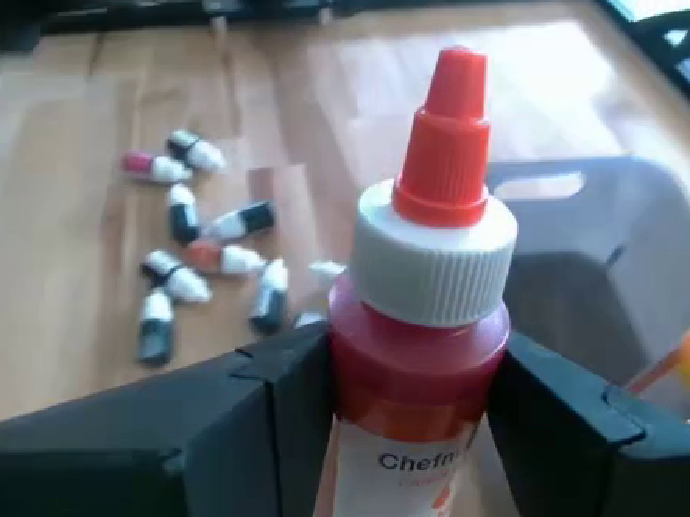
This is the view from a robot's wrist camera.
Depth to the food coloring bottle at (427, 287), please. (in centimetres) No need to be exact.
8 centimetres
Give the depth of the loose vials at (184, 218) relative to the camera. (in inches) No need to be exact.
13 inches
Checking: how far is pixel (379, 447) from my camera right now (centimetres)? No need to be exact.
9 centimetres
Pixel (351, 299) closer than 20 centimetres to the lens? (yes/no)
yes
